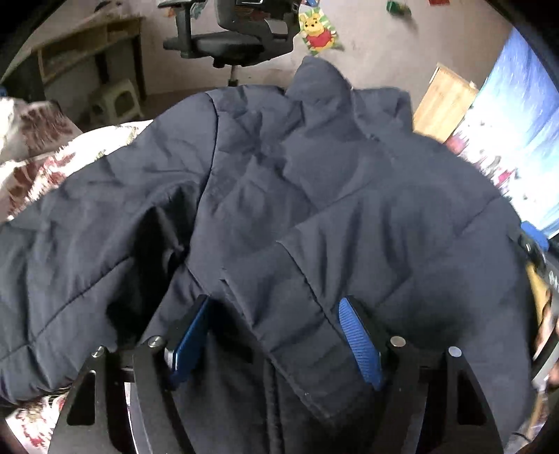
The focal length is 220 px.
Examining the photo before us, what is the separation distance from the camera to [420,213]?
0.507ft

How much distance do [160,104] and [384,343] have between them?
5.235ft

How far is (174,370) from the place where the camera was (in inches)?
2.45

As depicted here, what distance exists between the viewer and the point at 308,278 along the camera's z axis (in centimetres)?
12.0

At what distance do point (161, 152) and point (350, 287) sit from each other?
8.10 inches

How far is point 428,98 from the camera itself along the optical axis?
808 mm

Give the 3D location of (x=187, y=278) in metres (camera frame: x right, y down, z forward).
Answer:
(-0.056, 0.022, 0.126)

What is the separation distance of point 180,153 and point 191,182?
0.159 feet

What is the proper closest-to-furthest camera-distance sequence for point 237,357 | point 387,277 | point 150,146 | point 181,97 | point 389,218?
point 237,357
point 387,277
point 389,218
point 150,146
point 181,97

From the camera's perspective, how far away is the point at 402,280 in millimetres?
128

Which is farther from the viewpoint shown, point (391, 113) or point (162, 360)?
point (391, 113)

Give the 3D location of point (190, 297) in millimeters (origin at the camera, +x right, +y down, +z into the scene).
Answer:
(-51, 33, 120)

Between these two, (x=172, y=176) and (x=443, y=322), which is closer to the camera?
(x=443, y=322)

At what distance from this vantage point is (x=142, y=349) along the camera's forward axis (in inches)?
2.51

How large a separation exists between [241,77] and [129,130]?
1514mm

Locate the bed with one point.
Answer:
(38, 168)

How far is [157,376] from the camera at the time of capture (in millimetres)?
52

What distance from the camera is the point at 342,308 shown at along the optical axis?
108mm
